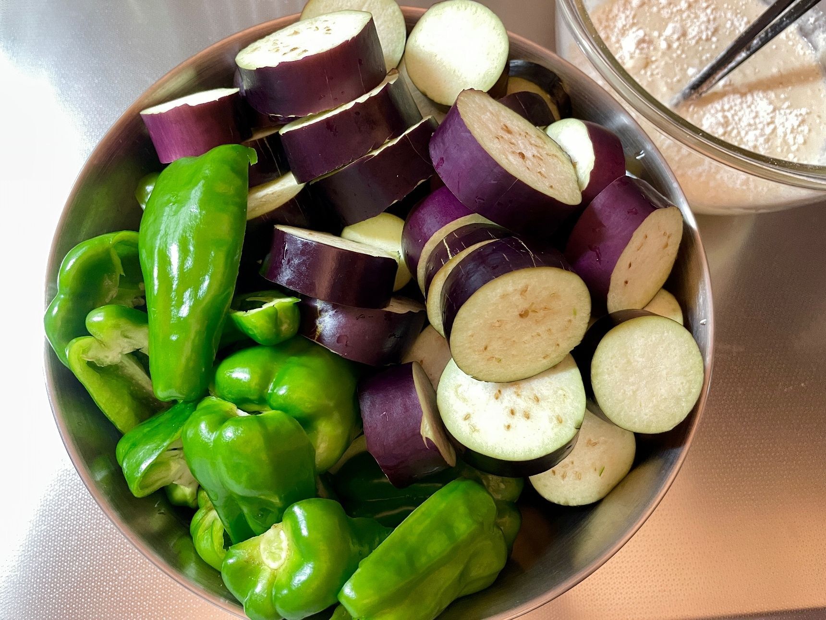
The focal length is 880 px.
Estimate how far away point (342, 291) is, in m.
0.31
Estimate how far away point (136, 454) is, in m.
0.31
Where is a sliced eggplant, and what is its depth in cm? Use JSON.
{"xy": [504, 166], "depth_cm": 29.9}
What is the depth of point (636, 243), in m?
0.31
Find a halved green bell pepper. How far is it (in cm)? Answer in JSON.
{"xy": [193, 264], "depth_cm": 30.5}
